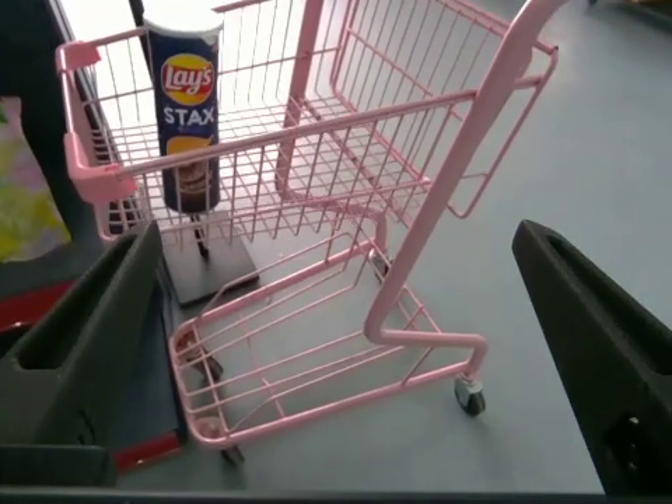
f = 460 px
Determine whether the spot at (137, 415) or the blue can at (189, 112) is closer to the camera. The blue can at (189, 112).
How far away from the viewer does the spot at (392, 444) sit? 101.2 cm.
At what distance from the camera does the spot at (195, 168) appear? 47.0 cm.
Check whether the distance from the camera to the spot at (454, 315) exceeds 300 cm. No.
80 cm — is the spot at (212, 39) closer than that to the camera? Yes.
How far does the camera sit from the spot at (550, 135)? 179.7 cm.
